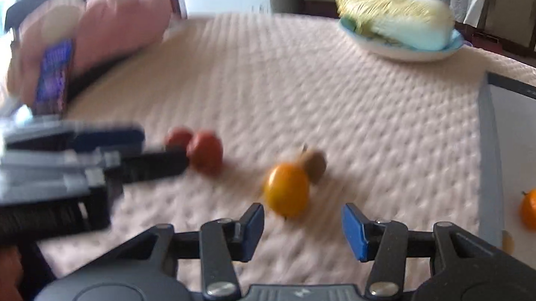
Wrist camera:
Down or up in the picture: which way must the blue-rimmed plate at [376, 45] go to end up at the orange fruit at [287, 182]? Answer: down
Is the orange fruit at [287, 182] slimmer than 2 cm? (Y/N) Answer: N.
Moving the orange fruit at [287, 182] horizontally to reach the blue-rimmed plate at [376, 45]: right or left? Answer: right
to bring the orange fruit at [287, 182] to the blue-rimmed plate at [376, 45], closer to camera or farther from camera? Answer: farther
